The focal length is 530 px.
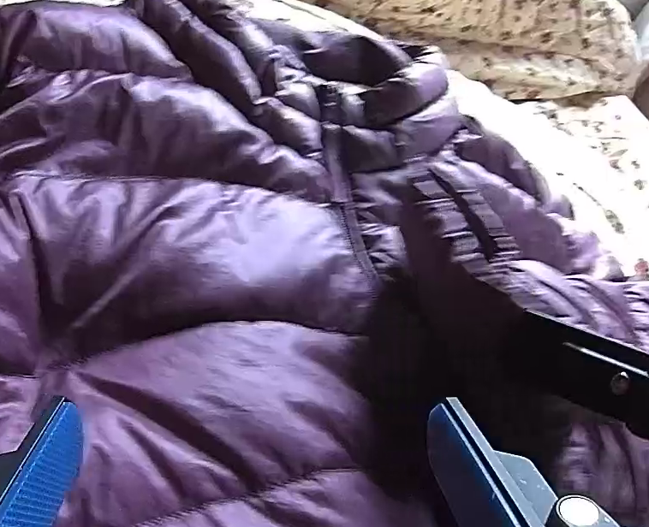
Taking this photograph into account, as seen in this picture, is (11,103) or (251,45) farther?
(251,45)

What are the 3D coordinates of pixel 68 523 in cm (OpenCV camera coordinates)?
(-6.1, 6.5, 10.8)

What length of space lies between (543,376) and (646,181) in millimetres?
984

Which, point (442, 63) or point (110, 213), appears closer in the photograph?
point (110, 213)

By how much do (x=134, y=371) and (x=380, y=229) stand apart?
0.134 m

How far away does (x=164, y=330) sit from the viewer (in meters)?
0.161

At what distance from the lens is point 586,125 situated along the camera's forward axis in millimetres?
1006

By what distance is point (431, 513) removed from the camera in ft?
0.514

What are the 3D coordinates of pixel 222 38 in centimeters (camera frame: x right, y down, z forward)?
(-4.6, -10.6, 23.1)

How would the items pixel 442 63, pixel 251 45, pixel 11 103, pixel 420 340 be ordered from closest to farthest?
1. pixel 11 103
2. pixel 420 340
3. pixel 251 45
4. pixel 442 63

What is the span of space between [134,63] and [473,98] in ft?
1.843

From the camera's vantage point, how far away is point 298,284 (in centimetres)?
19.1

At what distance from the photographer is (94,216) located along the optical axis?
0.520 ft

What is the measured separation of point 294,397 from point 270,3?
1.591 feet

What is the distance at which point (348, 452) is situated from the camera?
0.512 ft

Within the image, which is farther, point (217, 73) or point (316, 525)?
point (217, 73)

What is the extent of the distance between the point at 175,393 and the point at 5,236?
68 millimetres

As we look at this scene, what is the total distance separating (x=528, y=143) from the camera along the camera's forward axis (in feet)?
2.118

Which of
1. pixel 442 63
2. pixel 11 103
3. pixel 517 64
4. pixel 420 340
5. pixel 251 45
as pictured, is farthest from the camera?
pixel 517 64

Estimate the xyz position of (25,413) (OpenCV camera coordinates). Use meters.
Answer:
(-0.077, 0.040, 0.119)

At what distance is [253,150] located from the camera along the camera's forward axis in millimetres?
213

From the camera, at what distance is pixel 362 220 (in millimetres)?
239

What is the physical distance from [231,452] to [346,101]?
0.189 m
